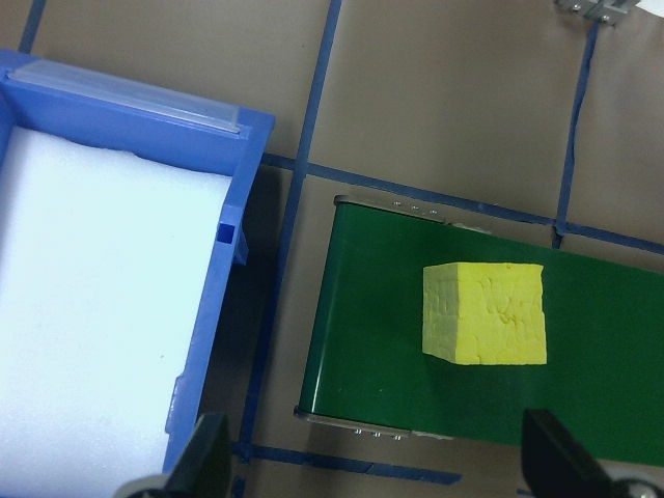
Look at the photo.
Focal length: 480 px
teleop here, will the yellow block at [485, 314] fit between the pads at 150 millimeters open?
yes

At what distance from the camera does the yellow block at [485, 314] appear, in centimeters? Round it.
around 30 centimeters

